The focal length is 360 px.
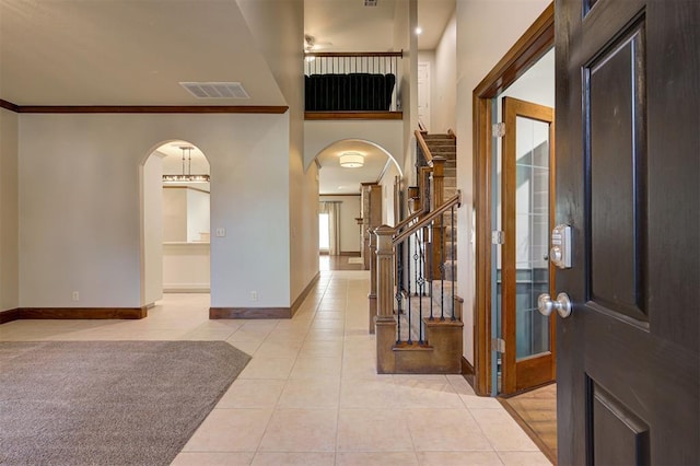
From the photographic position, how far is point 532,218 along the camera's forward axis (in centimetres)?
263

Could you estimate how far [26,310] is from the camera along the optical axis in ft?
14.7

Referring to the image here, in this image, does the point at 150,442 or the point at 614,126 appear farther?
the point at 150,442

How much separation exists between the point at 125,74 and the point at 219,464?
3503 millimetres

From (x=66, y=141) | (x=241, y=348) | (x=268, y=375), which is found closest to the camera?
(x=268, y=375)

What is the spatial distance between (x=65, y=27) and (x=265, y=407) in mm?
3024

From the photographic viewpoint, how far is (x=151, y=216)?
193 inches

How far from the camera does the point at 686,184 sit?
1.86 feet

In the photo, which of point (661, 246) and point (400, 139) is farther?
point (400, 139)

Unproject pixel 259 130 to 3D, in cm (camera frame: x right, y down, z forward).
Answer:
(-111, -126, 446)

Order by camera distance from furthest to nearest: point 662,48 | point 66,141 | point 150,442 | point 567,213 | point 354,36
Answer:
point 354,36, point 66,141, point 150,442, point 567,213, point 662,48

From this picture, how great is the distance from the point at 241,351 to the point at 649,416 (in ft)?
10.3

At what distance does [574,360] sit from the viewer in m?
0.91

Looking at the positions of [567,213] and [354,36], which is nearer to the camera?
[567,213]

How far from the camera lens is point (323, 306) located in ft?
17.1

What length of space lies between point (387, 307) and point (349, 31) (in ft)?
22.5

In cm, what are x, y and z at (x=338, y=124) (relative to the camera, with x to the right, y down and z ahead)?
(-18, -166, 552)

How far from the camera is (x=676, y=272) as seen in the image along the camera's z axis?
23.0 inches

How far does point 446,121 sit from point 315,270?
424 cm

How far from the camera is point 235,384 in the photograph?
2594 millimetres

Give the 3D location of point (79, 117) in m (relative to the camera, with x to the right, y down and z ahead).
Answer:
(-3.33, -1.42, 4.44)

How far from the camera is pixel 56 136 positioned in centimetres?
446

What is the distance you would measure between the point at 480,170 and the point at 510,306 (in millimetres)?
894
